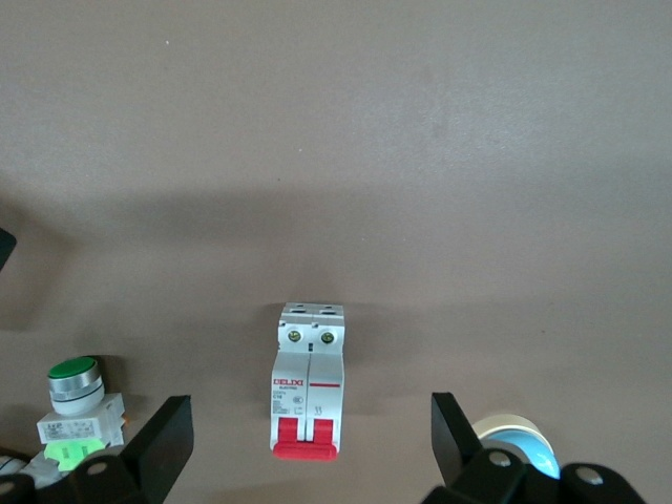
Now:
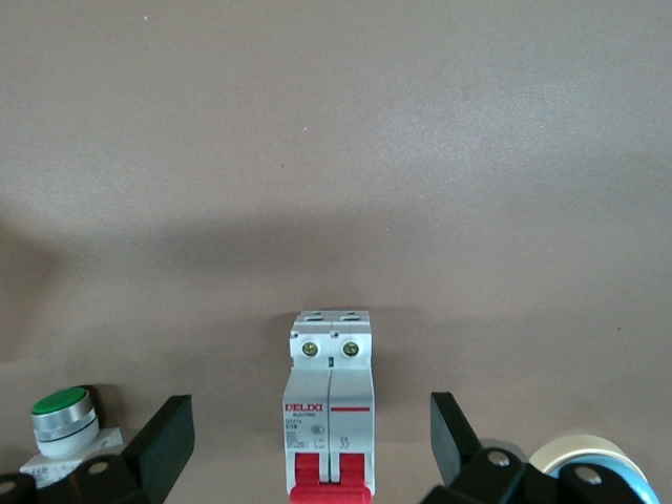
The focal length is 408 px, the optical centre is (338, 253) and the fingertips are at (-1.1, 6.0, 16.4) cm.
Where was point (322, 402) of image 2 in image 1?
[303, 379]
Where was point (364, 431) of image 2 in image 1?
[335, 402]
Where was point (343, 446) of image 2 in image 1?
[317, 414]
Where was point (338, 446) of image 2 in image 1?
[313, 413]
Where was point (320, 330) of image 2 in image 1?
[303, 321]
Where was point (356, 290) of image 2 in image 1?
[333, 287]
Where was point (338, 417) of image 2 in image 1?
[315, 391]
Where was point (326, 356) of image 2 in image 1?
[306, 342]
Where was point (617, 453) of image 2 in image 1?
[533, 429]
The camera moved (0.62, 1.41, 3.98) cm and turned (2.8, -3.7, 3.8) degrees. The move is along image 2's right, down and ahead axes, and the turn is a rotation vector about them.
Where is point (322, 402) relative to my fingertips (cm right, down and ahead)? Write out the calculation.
Match in image 1: (303, 379)
Lens distortion: small
Without the rotation = (303, 379) rotated by (-2.8, 3.7, -3.8) degrees = (338, 402)
Parallax in x = 338 − 322 = 16 px
Pixels from centre = 338 − 338 = 0 px
Depth = (focal length × move right − pixels from centre × move ahead) ÷ parallax = (408 × 0.62 − 0 × 3.98) ÷ 16 = (252.96 − 0) ÷ 16 = 252.96 ÷ 16 = 15.8 cm
Right of the camera = (x − centre x) × depth ÷ focal length = (322 − 338) × 15.8 ÷ 408 = -0.6 cm
Down from the camera = (y − centre y) × depth ÷ focal length = (402 − 253) × 15.8 ÷ 408 = 5.8 cm
From the fingertips = (right, down, depth) − fingertips = (-0.6, 5.8, 15.8) − (-1.1, 6.0, 16.4) = (0.5, -0.2, -0.6) cm
Would the fingertips close on that exact spot? yes
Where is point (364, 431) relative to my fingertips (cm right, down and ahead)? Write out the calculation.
Match in image 1: (335, 402)
Lens distortion: small
Without the rotation = (335, 402) rotated by (-2.8, 3.7, -3.8) degrees = (372, 424)
Parallax in x = 372 − 364 = 8 px, too small to triangulate
Depth ≈ 15.8 cm
Right of the camera = (x − centre x) × depth ÷ focal length = (364 − 338) × 15.8 ÷ 408 = 1.0 cm
Down from the camera = (y − centre y) × depth ÷ focal length = (431 − 253) × 15.8 ÷ 408 = 6.9 cm
From the fingertips = (right, down, depth) − fingertips = (1.0, 6.9, 15.8) − (-1.1, 6.0, 16.4) = (2.1, 0.9, -0.6) cm
Would the fingertips close on that exact spot? maybe
